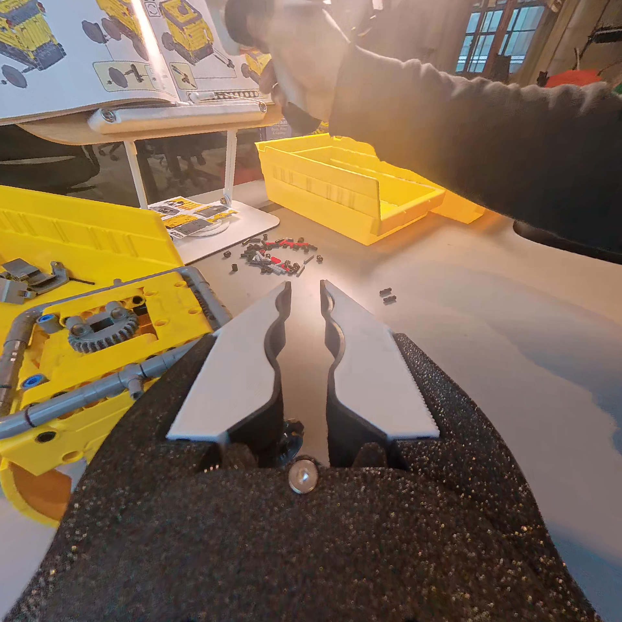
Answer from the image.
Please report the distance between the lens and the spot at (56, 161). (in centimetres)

158.1cm

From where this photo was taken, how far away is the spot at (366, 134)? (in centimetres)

27.8cm

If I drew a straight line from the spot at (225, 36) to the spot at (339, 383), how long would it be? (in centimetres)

36.6cm

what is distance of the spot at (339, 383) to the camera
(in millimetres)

77mm

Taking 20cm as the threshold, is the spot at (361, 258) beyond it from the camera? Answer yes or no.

yes

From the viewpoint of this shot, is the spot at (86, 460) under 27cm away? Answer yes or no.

yes

